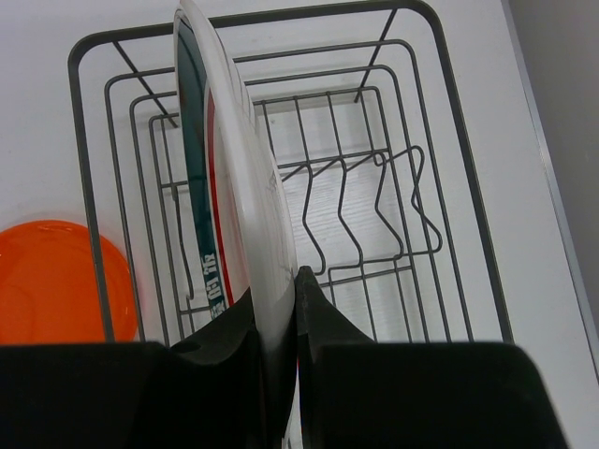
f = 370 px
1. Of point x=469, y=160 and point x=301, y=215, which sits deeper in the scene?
point x=301, y=215
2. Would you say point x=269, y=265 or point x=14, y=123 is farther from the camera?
point x=14, y=123
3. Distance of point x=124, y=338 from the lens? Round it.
31cm
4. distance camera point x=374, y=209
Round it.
35cm
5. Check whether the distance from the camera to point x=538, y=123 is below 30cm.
no
